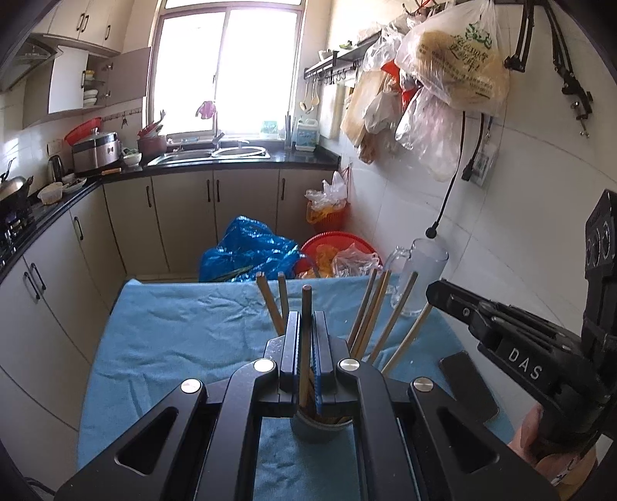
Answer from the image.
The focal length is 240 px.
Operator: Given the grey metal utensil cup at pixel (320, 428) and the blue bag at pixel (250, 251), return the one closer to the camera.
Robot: the grey metal utensil cup
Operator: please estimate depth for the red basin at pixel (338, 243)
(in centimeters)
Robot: 94.1 centimetres
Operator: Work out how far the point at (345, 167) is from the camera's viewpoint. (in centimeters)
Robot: 122.1 centimetres
